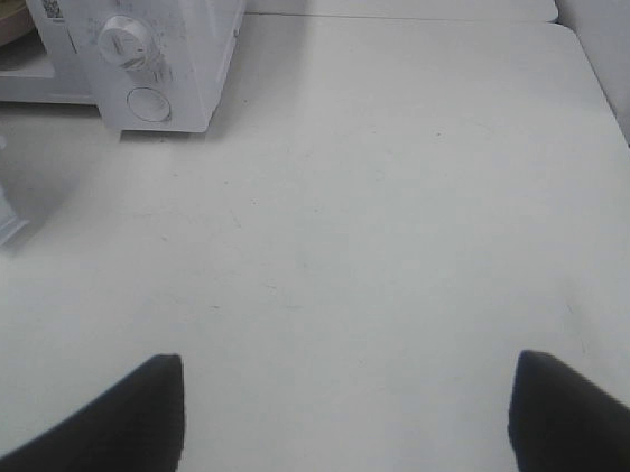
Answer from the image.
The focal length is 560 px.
Would moving the gripper 6 inches in its pointing direction leave it still before the microwave at (x=147, y=45)? Answer in JSON.
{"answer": true}

I'm trying to aim at the microwave at (x=147, y=45) — tell me the sideways and up/down shift. I need it in inches. Answer in JSON. Positive means left and down.
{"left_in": 5.8, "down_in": -2.4}

